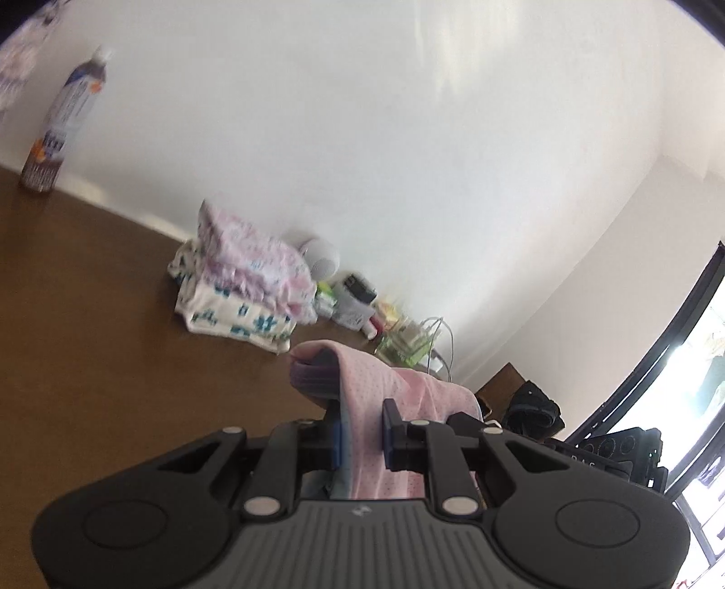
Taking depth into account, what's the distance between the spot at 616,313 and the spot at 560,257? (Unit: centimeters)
43 cm.

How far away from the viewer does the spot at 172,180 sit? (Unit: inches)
17 in.

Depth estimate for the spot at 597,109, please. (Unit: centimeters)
76 cm.

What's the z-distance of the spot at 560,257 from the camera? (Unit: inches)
51 in.

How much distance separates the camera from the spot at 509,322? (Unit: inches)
57 in.

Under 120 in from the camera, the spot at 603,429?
Yes.

